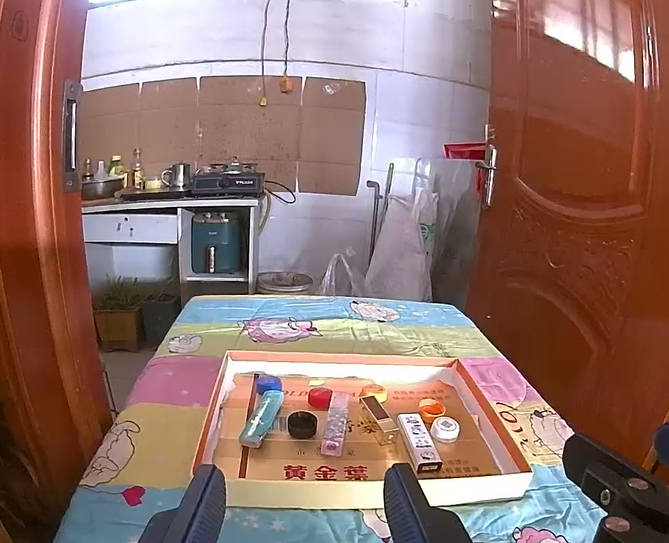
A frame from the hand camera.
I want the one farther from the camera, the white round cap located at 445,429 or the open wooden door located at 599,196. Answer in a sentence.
The farther one is the open wooden door.
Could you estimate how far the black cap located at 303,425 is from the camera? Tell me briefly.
Looks like 393 millimetres.
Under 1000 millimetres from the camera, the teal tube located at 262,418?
Yes
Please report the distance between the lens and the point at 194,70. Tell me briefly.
About 2058 millimetres.
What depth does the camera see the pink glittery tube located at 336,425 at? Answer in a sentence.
It's 382 millimetres away.
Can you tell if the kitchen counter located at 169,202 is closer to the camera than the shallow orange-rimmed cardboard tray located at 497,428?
No
